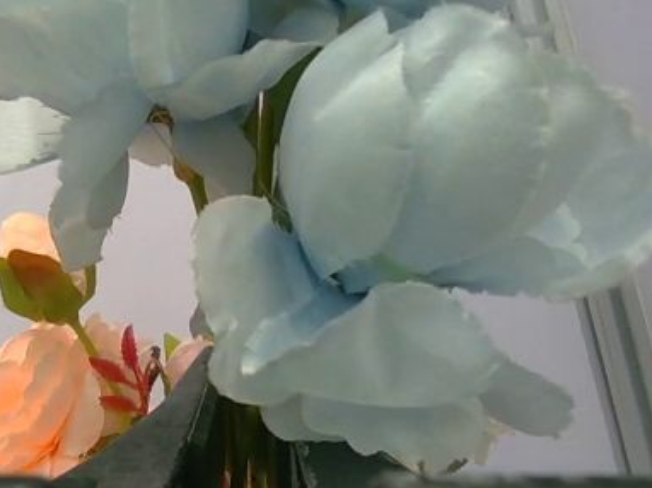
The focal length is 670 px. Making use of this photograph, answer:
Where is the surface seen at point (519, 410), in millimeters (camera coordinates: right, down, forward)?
(27, 24, 97)

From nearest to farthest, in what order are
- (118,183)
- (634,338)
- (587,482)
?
(587,482) → (118,183) → (634,338)

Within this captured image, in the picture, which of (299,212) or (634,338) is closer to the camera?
(299,212)

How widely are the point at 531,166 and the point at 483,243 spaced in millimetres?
11

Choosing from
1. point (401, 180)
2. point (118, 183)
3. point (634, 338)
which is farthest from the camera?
point (634, 338)

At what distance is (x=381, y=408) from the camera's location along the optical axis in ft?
0.29

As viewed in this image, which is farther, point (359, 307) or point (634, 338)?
point (634, 338)

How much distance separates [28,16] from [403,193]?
0.06m

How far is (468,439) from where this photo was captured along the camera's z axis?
9.2 cm

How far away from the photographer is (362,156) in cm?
8.3

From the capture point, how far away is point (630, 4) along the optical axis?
47.1 centimetres

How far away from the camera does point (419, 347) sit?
0.09 metres

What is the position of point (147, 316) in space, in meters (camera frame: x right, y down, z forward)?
(-0.121, 0.049, 0.442)

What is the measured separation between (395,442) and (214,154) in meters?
0.05

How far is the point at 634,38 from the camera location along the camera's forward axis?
46.9cm

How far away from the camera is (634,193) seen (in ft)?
0.30

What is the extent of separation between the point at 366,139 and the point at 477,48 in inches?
0.67

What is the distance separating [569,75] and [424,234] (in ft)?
0.08

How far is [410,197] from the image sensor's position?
3.31 inches

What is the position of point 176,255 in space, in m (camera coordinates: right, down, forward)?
(-0.102, 0.008, 0.449)

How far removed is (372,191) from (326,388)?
0.083 ft

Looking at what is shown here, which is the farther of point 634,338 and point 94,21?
point 634,338

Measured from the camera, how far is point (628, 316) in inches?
18.15
